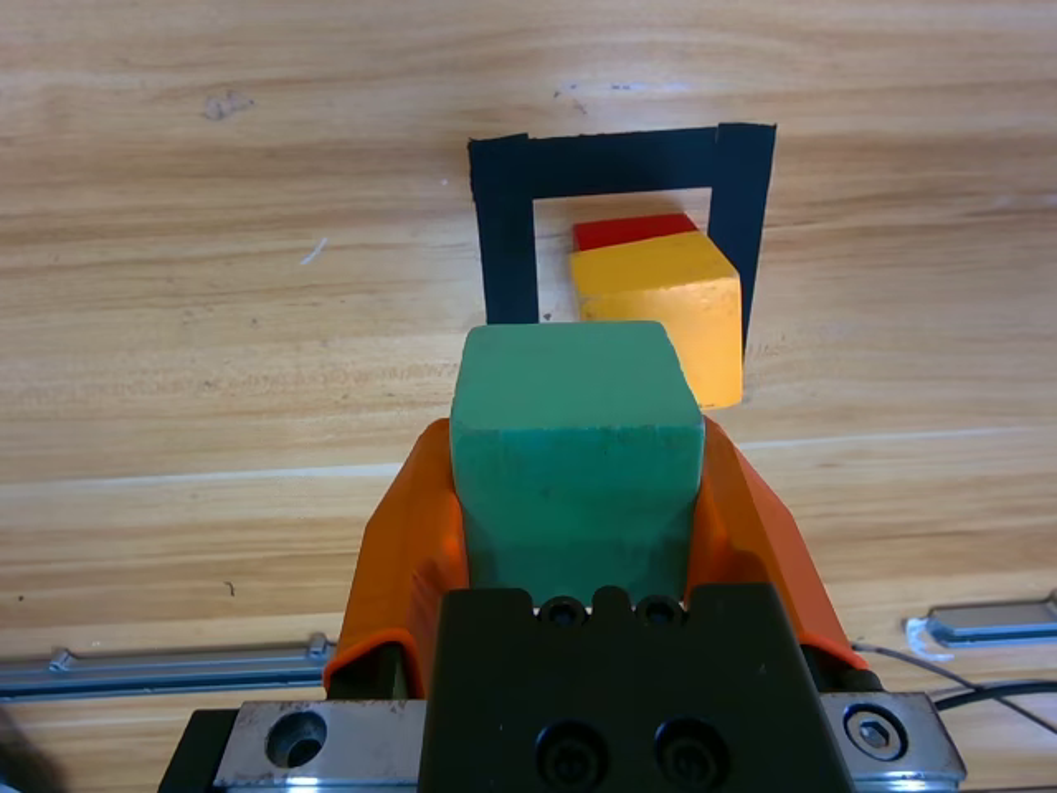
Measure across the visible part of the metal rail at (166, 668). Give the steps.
Physical size ≈ 2.1 cm
Edges: (166, 650), (168, 693)
Apparent size = √((168 - 166)² + (693 - 650)²) = 43 px
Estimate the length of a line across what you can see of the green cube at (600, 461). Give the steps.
Physical size ≈ 4.0 cm
Edges: (454, 466), (703, 459)
Apparent size = √((703 - 454)² + (466 - 459)²) = 249 px
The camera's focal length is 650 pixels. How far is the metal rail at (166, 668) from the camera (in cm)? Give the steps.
Depth = focal length · physical size / apparent size = 650 · 2.1 / 43 = 31.7 cm
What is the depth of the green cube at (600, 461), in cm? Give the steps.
Depth = focal length · physical size / apparent size = 650 · 4.0 / 249 = 10.4 cm
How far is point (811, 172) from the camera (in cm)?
22.3
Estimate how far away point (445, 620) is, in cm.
7.5
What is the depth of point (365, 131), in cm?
21.2
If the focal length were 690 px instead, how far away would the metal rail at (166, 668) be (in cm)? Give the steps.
Depth = focal length · physical size / apparent size = 690 · 2.1 / 43 = 33.7 cm
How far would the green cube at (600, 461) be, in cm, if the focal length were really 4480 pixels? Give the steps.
Depth = focal length · physical size / apparent size = 4480 · 4.0 / 249 = 72.0 cm
